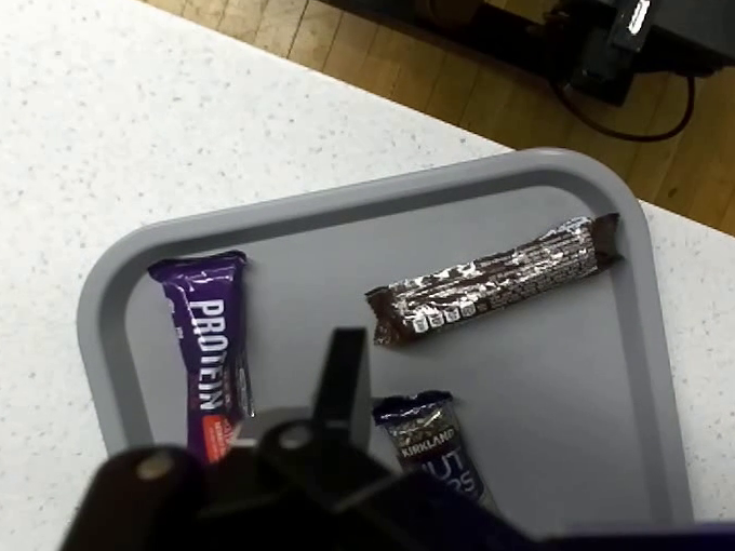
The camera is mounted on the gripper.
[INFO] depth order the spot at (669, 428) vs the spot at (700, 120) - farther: spot at (700, 120)
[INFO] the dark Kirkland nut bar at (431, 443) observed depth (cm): 42.4
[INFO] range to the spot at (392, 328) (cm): 41.3
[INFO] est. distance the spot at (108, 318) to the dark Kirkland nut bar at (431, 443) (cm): 18.4
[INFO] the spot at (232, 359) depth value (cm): 42.3
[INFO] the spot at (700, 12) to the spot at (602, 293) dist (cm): 17.6
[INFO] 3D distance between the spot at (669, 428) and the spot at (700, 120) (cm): 97.3
